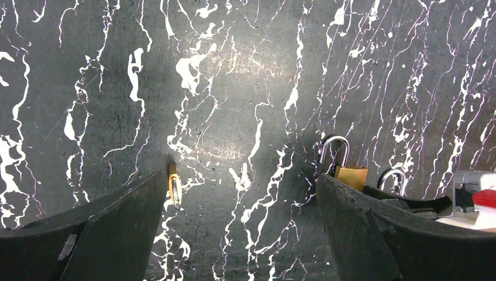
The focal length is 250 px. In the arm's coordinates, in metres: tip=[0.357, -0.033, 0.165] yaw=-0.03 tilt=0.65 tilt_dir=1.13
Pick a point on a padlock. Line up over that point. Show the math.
Padlock: pixel (350, 175)
Spot straight below the gripper: (202, 123)
Error right in the image ≈ 0.195 m
Error up in the image ≈ -0.079 m
Image right, in the arm's axes = (cos(yaw), sin(yaw)) = (cos(-0.03), sin(-0.03)) = (1.000, -0.030)
Image up, in the arm's axes = (-sin(yaw), cos(yaw)) = (0.030, 1.000)
Move = error right × image right + error up × image up = 0.195 × (1.000, -0.030) + (-0.079) × (0.030, 1.000) = (0.193, -0.085) m
Target = tip + move = (0.357, -0.033) + (0.193, -0.085) = (0.550, -0.118) m
Distance to move = √(0.193² + (-0.085)²) = 0.211 m
Lined up before moving (within 0.02 m)? 0.211 ≥ 0.02, so no
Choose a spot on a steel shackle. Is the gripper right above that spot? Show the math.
Steel shackle: pixel (334, 137)
Spot straight below the gripper: (202, 123)
Error right in the image ≈ 0.176 m
Error up in the image ≈ -0.030 m
Image right, in the arm's axes = (cos(yaw), sin(yaw)) = (cos(-0.03), sin(-0.03)) = (1.000, -0.030)
Image up, in the arm's axes = (-sin(yaw), cos(yaw)) = (0.030, 1.000)
Move = error right × image right + error up × image up = 0.176 × (1.000, -0.030) + (-0.030) × (0.030, 1.000) = (0.175, -0.035) m
Target = tip + move = (0.357, -0.033) + (0.175, -0.035) = (0.532, -0.068) m
Distance to move = √(0.175² + (-0.035)²) = 0.178 m
Lined up (within 0.02 m)? 0.178 ≥ 0.02, so no
